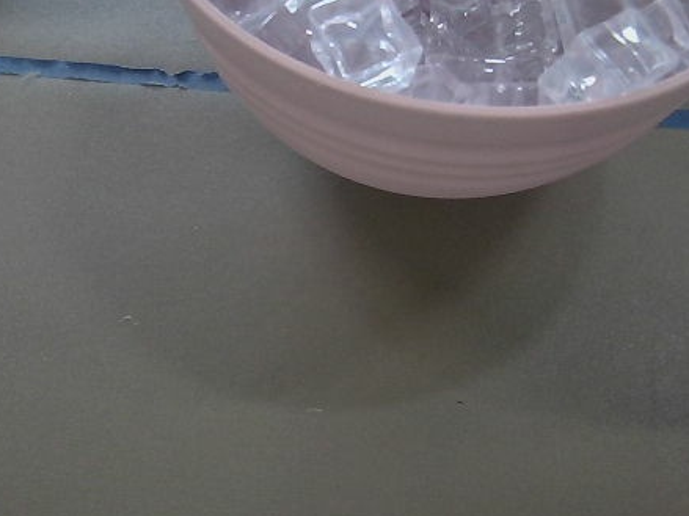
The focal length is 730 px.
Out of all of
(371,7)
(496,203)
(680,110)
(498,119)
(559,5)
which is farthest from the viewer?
(680,110)

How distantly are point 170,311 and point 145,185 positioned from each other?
56 millimetres

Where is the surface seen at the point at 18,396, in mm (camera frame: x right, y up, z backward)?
(-109, -46, -240)

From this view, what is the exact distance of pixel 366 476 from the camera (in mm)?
235

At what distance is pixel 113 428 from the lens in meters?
0.24

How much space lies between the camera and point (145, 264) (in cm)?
26.7

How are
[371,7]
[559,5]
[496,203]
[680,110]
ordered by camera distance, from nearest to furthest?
[371,7], [559,5], [496,203], [680,110]

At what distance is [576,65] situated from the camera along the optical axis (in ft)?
0.67

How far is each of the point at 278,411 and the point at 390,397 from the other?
3.8 cm

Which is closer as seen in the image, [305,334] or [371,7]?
[371,7]

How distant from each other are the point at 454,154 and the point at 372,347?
0.283 ft

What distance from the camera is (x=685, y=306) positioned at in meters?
0.27

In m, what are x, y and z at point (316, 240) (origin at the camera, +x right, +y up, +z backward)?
(-0.011, 0.007, -0.276)

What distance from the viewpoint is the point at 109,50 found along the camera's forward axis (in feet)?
1.03

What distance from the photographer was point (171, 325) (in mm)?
256

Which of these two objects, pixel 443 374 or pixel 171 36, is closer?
pixel 443 374

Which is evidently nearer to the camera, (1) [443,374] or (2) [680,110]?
(1) [443,374]

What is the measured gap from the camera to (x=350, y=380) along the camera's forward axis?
0.25m

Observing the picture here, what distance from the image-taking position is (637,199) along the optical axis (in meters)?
0.29

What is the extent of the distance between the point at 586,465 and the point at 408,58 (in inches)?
5.61

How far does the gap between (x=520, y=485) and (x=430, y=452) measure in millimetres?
30

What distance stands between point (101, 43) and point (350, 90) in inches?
7.20

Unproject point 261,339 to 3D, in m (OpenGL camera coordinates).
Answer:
(-0.029, -0.029, -0.255)
